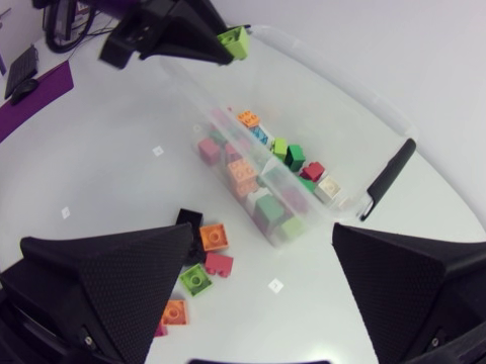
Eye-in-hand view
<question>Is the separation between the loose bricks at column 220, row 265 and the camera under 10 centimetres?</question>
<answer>no</answer>
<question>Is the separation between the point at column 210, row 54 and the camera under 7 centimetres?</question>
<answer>no</answer>
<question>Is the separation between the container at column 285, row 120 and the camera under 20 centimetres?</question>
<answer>no</answer>
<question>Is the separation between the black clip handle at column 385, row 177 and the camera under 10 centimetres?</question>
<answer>no</answer>
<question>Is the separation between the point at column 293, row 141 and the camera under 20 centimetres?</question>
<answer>no</answer>
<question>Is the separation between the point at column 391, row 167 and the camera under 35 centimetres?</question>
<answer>yes</answer>
